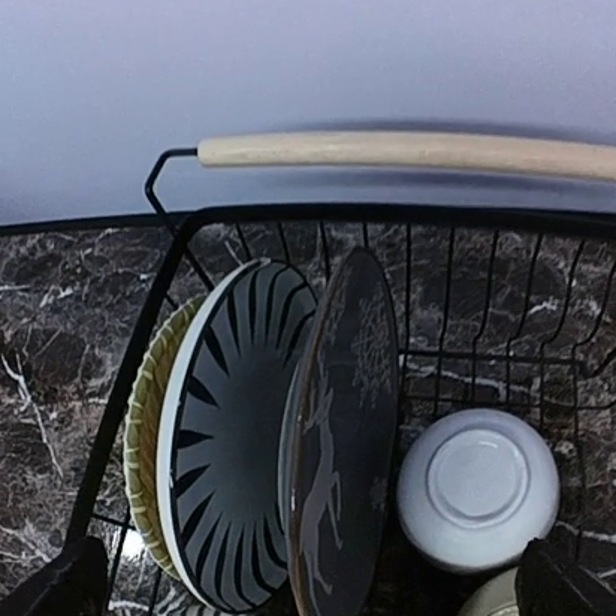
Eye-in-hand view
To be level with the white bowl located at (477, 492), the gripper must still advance 13.8 centimetres.
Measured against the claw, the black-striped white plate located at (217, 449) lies left.
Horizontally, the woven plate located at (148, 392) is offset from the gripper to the left.
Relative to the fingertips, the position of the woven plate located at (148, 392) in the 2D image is higher.
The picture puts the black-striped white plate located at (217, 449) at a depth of 24.3 centimetres.
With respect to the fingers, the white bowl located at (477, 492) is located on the right.
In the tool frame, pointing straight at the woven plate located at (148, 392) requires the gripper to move down.
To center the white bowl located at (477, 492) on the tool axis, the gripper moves 9.4 centimetres right and 12.0 centimetres down.
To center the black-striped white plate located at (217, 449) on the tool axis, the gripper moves 4.7 centimetres left and 7.7 centimetres down.
